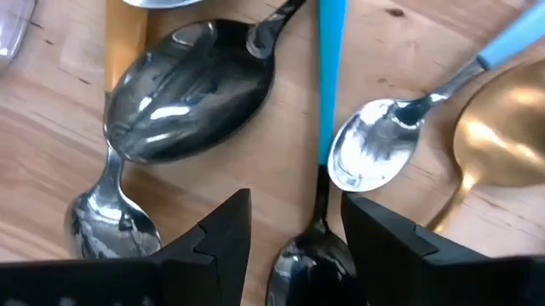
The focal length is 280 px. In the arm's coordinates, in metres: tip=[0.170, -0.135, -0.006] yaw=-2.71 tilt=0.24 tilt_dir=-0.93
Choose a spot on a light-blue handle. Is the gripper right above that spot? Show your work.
Light-blue handle: pixel (514, 40)
Going straight down, the gripper lands at: (303, 193)
Offset right in the picture ≈ 0.077 m
Offset up in the picture ≈ 0.060 m
Picture right, in the arm's axes = (cos(yaw), sin(yaw)) = (cos(-2.71), sin(-2.71)) = (-0.908, -0.418)
Picture up, in the arm's axes = (-sin(yaw), cos(yaw)) = (0.418, -0.908)
Move = offset right × picture right + offset up × picture up = 0.077 × (-0.908, -0.418) + 0.060 × (0.418, -0.908) = (-0.045, -0.087) m
Goal = tip + move = (0.170, -0.135) + (-0.045, -0.087) = (0.125, -0.222) m
Length of the move = √((-0.045)² + (-0.087)²) = 0.098 m
Lined up (within 0.02 m)? 0.098 ≥ 0.02, so no
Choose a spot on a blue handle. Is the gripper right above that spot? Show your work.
Blue handle: pixel (327, 127)
Going straight down, the gripper lands at: (303, 193)
Offset right in the picture ≈ 0.009 m
Offset up in the picture ≈ 0.028 m
Picture right, in the arm's axes = (cos(yaw), sin(yaw)) = (cos(-2.71), sin(-2.71)) = (-0.908, -0.418)
Picture up, in the arm's axes = (-sin(yaw), cos(yaw)) = (0.418, -0.908)
Move = offset right × picture right + offset up × picture up = 0.009 × (-0.908, -0.418) + 0.028 × (0.418, -0.908) = (0.004, -0.029) m
Goal = tip + move = (0.170, -0.135) + (0.004, -0.029) = (0.174, -0.164) m
Length of the move = √(0.004² + (-0.029)²) = 0.029 m
Lined up (within 0.02 m)? 0.029 ≥ 0.02, so no
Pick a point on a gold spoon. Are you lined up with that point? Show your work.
Gold spoon: pixel (502, 135)
Going straight down, the gripper lands at: (303, 193)
Offset right in the picture ≈ 0.075 m
Offset up in the picture ≈ 0.025 m
Picture right, in the arm's axes = (cos(yaw), sin(yaw)) = (cos(-2.71), sin(-2.71)) = (-0.908, -0.418)
Picture up, in the arm's axes = (-sin(yaw), cos(yaw)) = (0.418, -0.908)
Move = offset right × picture right + offset up × picture up = 0.075 × (-0.908, -0.418) + 0.025 × (0.418, -0.908) = (-0.058, -0.054) m
Goal = tip + move = (0.170, -0.135) + (-0.058, -0.054) = (0.112, -0.189) m
Length of the move = √((-0.058)² + (-0.054)²) = 0.079 m
Lined up (within 0.02 m)? 0.079 ≥ 0.02, so no
